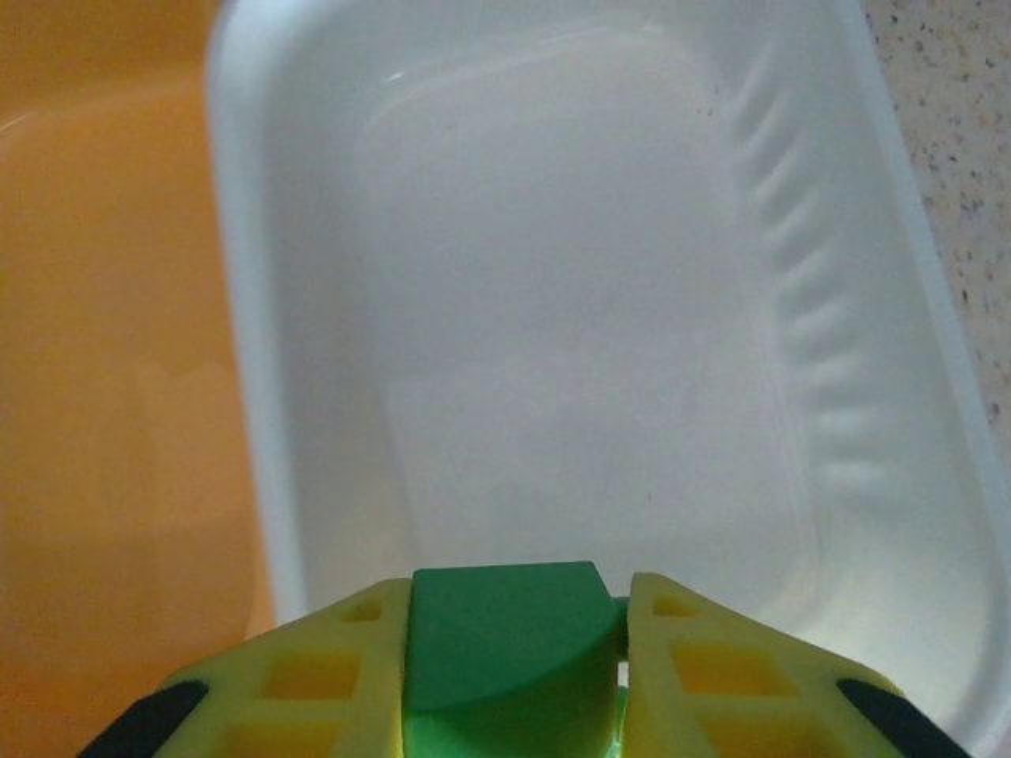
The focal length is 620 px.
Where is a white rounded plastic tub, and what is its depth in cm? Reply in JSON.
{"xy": [588, 285], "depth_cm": 20.9}
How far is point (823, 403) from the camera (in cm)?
18.7
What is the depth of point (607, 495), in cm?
20.1
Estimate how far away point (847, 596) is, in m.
0.189
